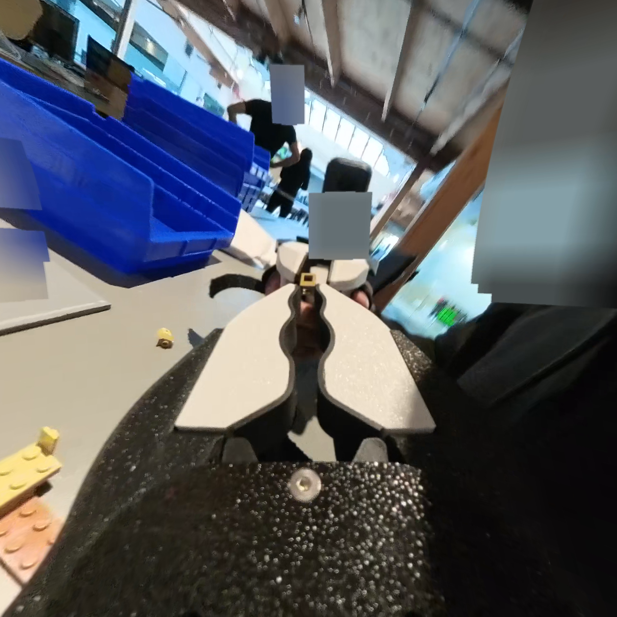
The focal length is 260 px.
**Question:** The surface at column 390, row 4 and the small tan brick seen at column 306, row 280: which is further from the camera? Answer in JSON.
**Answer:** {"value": "surface at column 390, row 4"}

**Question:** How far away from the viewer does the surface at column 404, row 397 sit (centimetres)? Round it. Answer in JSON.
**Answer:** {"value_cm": 7}

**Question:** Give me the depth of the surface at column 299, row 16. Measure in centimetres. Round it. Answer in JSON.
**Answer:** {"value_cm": 425}

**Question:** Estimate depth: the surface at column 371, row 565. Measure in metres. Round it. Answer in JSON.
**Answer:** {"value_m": 0.04}

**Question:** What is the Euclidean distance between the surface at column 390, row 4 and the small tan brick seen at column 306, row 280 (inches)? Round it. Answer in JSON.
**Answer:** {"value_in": 194}

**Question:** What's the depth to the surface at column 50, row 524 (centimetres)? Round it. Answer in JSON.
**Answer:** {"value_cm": 10}

